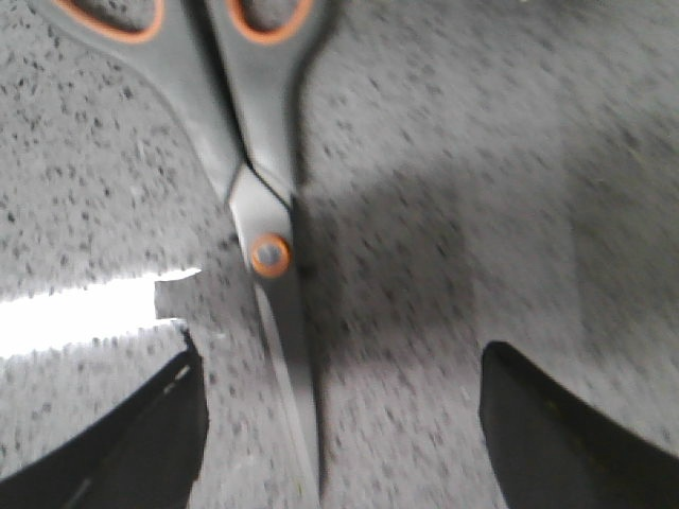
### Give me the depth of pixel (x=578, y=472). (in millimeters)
Roughly 75 mm.

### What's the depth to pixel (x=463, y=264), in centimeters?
About 15.7 cm from the camera.

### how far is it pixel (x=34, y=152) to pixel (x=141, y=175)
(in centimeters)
Estimated: 2.9 cm.

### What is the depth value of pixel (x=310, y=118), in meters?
Somewhere near 0.148 m.

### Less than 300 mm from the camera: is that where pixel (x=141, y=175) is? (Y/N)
Y

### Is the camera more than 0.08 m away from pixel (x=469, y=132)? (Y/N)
Y

